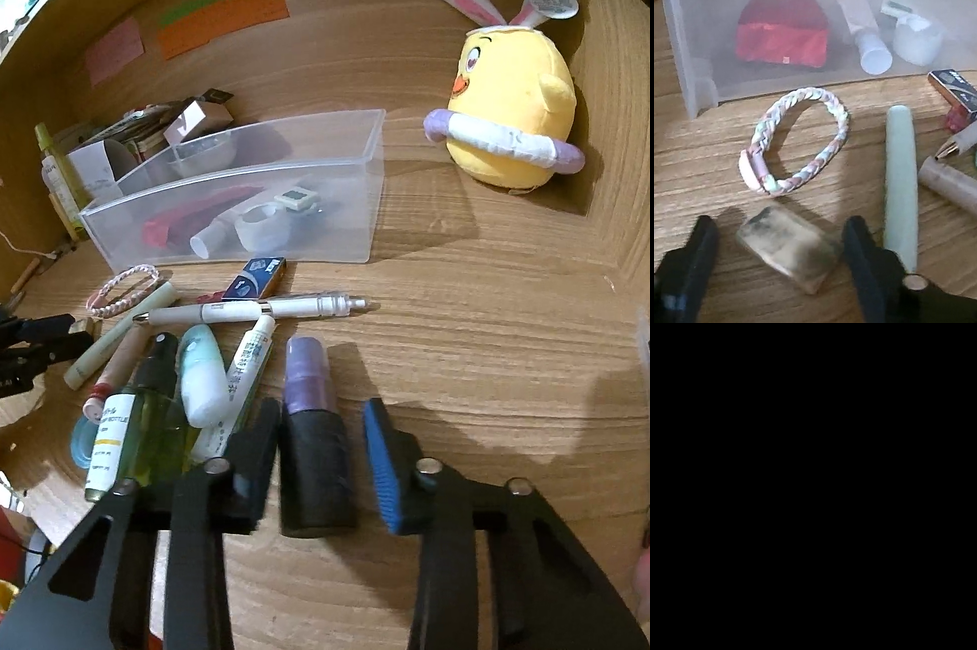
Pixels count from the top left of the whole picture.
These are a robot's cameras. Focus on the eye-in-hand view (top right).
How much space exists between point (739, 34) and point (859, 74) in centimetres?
8.7

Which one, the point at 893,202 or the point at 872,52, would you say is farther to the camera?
the point at 872,52

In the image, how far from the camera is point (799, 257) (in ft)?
0.378

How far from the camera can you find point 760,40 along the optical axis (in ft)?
0.451

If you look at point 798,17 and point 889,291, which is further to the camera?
point 798,17

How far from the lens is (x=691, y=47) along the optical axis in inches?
4.86

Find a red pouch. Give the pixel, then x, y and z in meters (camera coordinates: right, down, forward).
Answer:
[781, 35], at (-0.016, -0.062, 0.140)

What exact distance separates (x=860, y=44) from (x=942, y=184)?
0.293 feet

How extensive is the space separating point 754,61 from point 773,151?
0.047m

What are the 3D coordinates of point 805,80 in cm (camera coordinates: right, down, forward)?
(-0.5, -4.8, 17.6)

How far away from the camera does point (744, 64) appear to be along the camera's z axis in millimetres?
148

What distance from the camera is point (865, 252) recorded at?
0.315 ft

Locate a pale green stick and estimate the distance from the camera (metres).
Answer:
(900, 184), 0.136 metres

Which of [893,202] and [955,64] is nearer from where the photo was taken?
[893,202]

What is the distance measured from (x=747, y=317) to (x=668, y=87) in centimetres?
14.2

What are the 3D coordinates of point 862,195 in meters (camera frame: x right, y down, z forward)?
(0.023, 0.016, 0.147)

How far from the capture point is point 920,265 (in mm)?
129

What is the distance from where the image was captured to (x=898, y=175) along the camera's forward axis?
5.47 inches

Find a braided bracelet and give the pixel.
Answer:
(796, 141)

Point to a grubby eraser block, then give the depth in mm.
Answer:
(789,255), 115 mm

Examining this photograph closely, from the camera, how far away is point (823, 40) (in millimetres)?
153
